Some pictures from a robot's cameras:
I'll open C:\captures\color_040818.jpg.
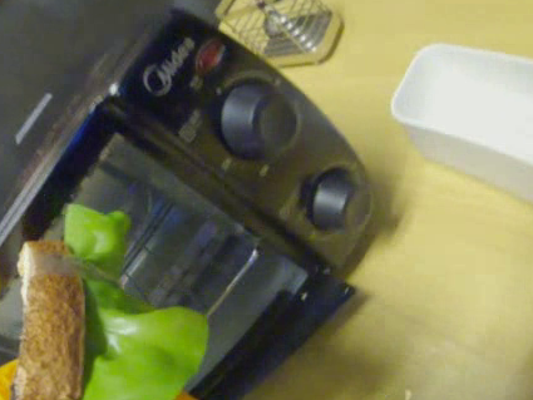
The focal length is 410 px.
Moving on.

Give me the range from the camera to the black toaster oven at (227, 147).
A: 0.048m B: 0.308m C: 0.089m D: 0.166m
D
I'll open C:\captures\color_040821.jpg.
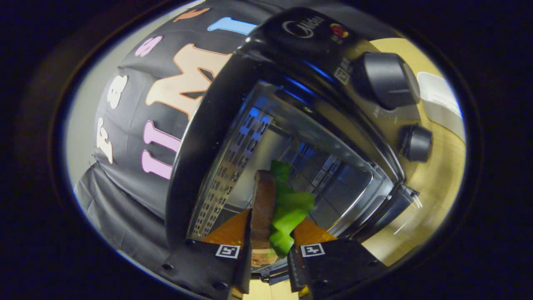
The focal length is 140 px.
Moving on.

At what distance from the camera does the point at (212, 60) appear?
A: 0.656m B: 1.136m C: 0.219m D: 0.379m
D
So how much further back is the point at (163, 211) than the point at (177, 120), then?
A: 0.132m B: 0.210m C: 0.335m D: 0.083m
A
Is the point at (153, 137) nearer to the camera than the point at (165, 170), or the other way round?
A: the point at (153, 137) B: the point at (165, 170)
A
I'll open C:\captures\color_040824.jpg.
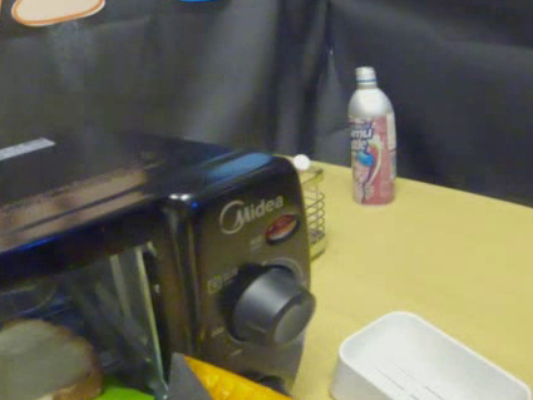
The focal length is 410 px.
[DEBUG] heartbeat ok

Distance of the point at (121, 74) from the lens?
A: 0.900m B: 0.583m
B
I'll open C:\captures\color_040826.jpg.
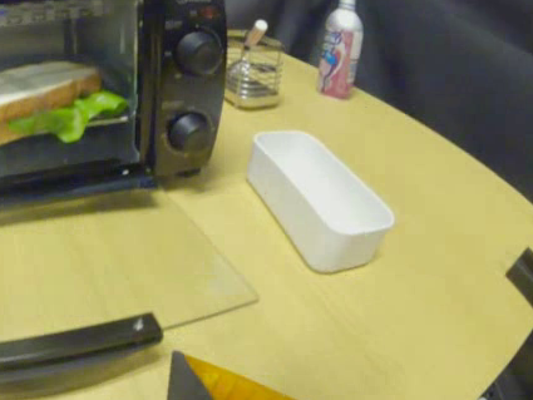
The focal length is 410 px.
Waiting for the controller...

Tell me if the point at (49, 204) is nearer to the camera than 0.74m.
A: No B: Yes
B
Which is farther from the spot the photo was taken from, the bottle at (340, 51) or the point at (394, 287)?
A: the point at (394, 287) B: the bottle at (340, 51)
B
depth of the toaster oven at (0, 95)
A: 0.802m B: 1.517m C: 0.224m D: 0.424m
C
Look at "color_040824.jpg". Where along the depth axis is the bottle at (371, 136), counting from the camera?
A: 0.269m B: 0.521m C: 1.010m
B
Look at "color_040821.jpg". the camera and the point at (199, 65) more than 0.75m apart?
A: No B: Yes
A
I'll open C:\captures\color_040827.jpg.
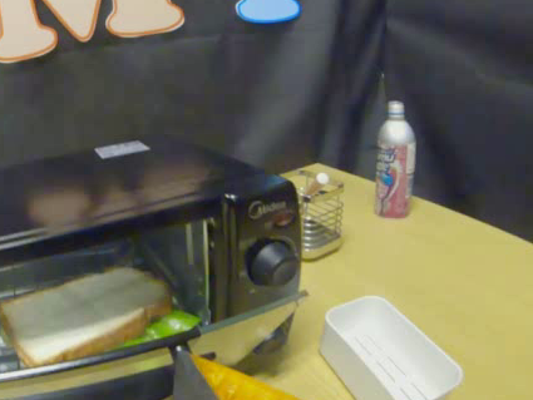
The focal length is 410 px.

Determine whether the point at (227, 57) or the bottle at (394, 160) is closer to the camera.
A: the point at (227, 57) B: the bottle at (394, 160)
B
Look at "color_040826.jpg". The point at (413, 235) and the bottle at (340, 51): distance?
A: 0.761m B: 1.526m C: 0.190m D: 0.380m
D
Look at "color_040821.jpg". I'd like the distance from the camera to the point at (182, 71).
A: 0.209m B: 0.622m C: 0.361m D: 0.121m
C
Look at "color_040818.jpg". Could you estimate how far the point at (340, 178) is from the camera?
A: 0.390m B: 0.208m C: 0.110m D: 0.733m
B
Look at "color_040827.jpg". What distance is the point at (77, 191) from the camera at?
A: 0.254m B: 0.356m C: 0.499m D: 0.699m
A
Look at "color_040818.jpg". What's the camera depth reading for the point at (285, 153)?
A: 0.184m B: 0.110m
A
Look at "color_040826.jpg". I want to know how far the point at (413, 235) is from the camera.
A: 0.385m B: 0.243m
A
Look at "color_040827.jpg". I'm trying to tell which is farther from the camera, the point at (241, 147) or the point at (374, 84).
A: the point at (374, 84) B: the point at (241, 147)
A
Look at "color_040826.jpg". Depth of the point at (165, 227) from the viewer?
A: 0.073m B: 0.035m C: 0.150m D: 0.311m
D
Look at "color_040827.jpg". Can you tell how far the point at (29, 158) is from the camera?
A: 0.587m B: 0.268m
A
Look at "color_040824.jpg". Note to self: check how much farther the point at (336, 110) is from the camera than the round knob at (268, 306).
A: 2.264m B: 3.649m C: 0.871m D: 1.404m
C
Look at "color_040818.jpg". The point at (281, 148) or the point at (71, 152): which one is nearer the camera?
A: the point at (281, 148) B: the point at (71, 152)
B
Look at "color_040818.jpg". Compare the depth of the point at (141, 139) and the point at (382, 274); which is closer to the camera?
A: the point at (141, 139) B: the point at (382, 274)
A
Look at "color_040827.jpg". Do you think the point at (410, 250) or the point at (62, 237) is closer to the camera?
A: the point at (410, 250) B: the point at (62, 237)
B
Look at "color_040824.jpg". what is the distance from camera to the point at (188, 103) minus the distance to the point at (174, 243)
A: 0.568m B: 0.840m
A
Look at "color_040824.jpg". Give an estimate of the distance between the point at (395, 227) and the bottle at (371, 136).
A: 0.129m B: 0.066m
A
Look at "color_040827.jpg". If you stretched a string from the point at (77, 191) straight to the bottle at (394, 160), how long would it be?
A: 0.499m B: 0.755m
A
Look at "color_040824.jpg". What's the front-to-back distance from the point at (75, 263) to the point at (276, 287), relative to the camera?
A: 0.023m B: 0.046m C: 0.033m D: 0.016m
B
